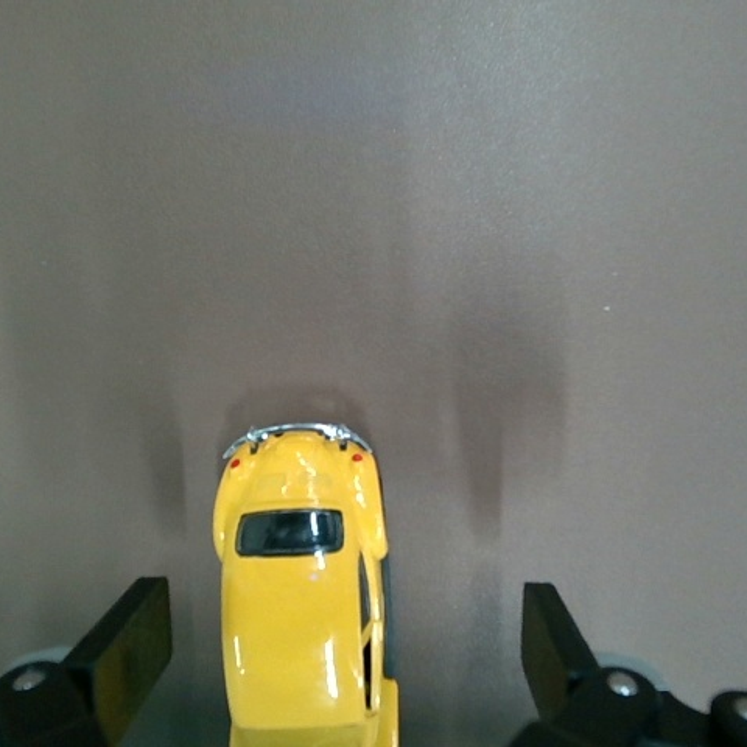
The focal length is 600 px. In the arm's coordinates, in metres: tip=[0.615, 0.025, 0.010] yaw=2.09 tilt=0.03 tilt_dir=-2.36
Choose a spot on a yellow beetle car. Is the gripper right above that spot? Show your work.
Yellow beetle car: pixel (301, 601)
Going straight down, the gripper lands at: (351, 595)
Offset right in the image ≈ -0.012 m
Offset up in the image ≈ 0.006 m
Image right, in the arm's axes = (cos(yaw), sin(yaw)) = (cos(2.09), sin(2.09)) = (-0.496, 0.868)
Image up, in the arm's axes = (-sin(yaw), cos(yaw)) = (-0.868, -0.496)
Move = offset right * image right + offset up * image up = -0.012 * (-0.496, 0.868) + 0.006 * (-0.868, -0.496) = (0.001, -0.013) m
New position = tip + move = (0.615, 0.025) + (0.001, -0.013) = (0.616, 0.012) m
Length of the move = sqrt(0.001^2 + (-0.013)^2) = 0.013 m
Lined up (within 0.02 m)? 0.013 < 0.02, so yes
